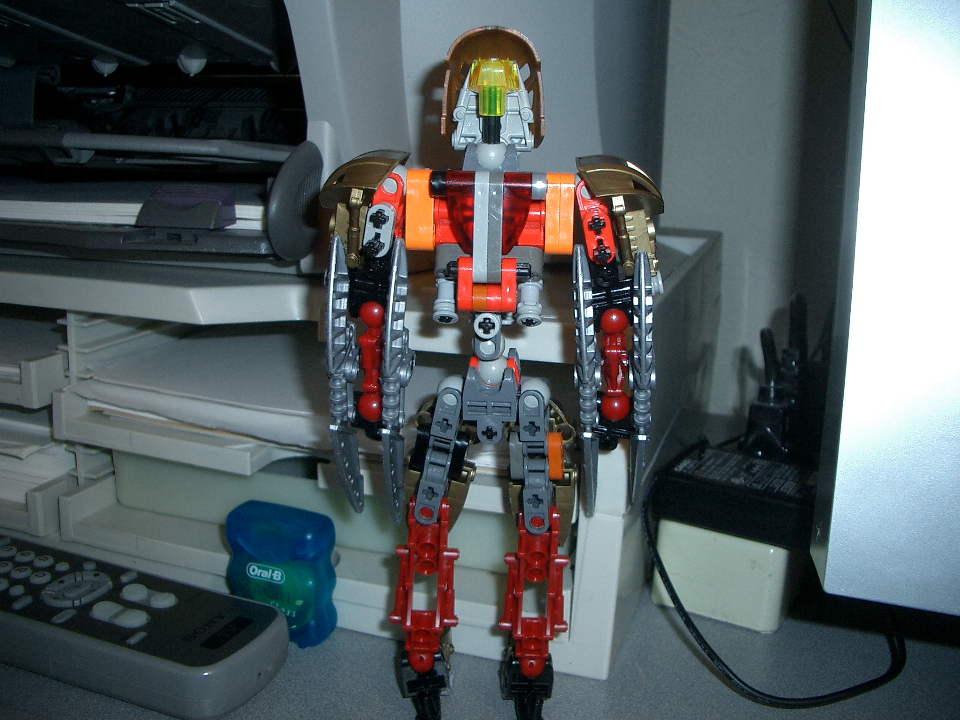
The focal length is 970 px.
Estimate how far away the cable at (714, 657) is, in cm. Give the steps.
Endpoints: (642, 521), (903, 667)
Physical size ≈ 11.8 cm
Apparent size = √((903 - 642)² + (667 - 521)²) = 299 px
Depth = focal length × physical size / apparent size = 970 × 11.8 / 299 = 38.3 cm
